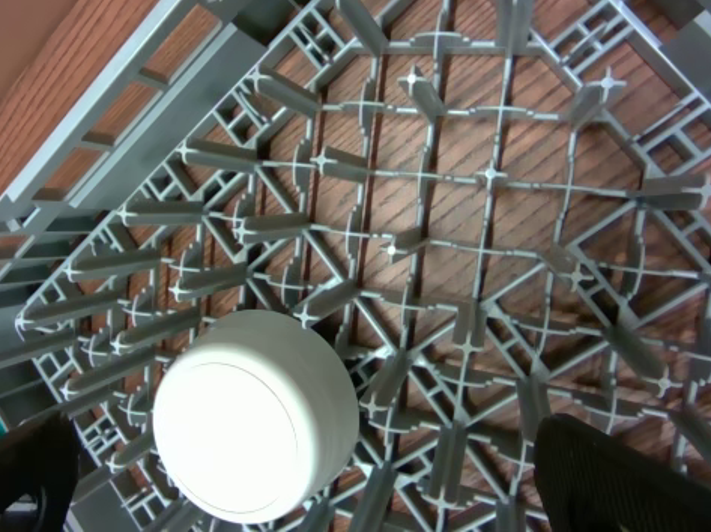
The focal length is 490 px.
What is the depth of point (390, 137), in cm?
29.7
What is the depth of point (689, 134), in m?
0.238
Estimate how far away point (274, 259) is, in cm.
32.9
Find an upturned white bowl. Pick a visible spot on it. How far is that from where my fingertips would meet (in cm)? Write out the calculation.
Where the fingertips would meet: at (304, 438), depth ≈ 9.5 cm
Upturned white bowl: at (254, 415), depth ≈ 24.5 cm
Forward = object depth − fingertip depth = 24.5 − 9.5 = 15.0 cm
Right of the fingertips ≈ -2.5 cm
Down from the fingertips ≈ 4.4 cm
Distance = √(forward² + right² + down²) = √(15.0² + (-2.5)² + 4.4²) = 15.8 cm
